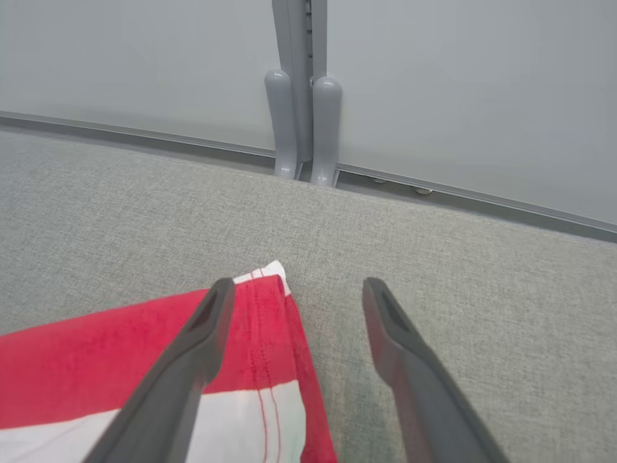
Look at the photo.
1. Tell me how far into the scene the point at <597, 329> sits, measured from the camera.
15.6 centimetres
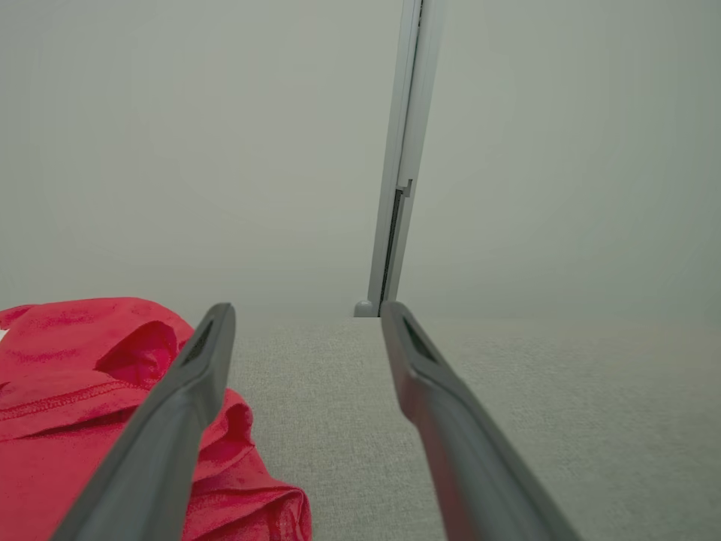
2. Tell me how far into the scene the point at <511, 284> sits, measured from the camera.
85.2 centimetres
